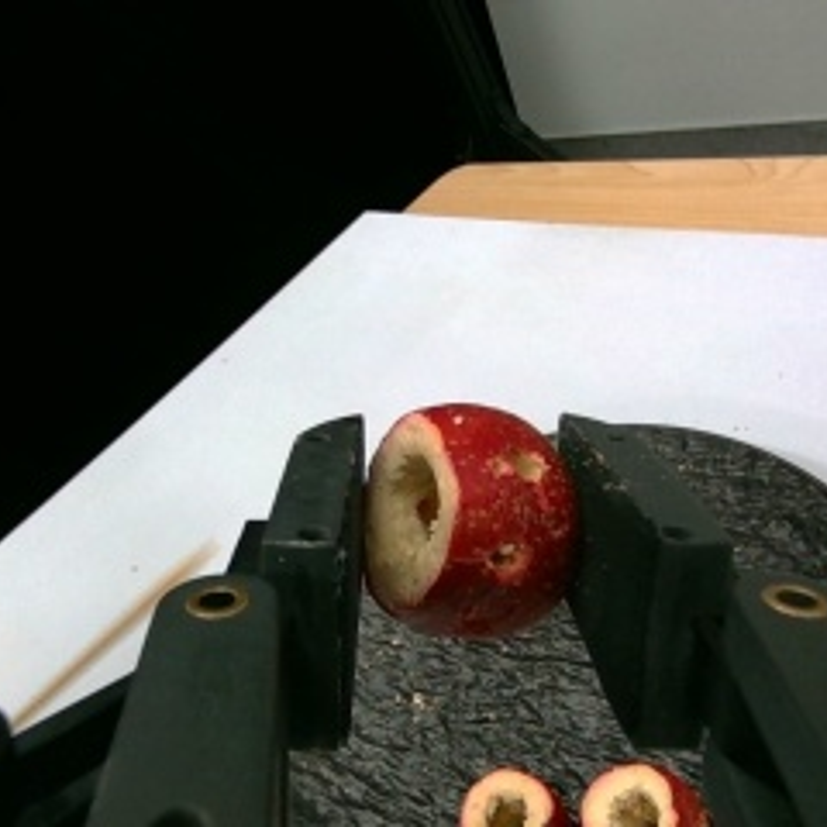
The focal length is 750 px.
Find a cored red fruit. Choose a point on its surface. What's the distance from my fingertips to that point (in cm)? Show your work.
Where the fingertips would meet: pixel (457, 456), depth: about 11.2 cm
Cored red fruit: pixel (480, 518), depth: about 8.4 cm
Ahead = object depth - fingertip depth = 8.4 - 11.2 = -2.8 cm
Right of the fingertips: about 0.0 cm
Down from the fingertips: about 0.5 cm
Distance = sqrt(ahead^2 + right^2 + down^2) = sqrt((-2.8)^2 + 0.0^2 + 0.5^2) = 2.8 cm
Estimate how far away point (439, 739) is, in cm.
24.4
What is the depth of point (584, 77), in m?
1.074
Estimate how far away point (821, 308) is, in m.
0.305
